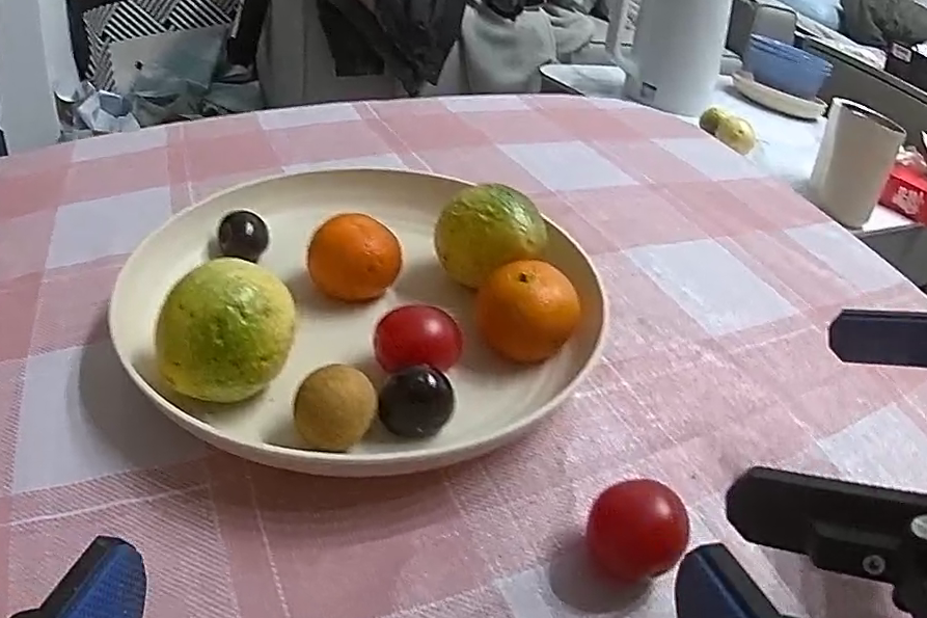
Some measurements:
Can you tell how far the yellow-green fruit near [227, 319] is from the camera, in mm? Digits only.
194
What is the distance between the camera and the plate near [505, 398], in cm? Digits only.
23.0
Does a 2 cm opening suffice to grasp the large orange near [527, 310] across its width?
No.
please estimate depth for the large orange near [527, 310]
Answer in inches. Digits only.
9.0
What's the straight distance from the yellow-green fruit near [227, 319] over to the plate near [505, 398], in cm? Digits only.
10.2
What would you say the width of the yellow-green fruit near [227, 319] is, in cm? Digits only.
4.4
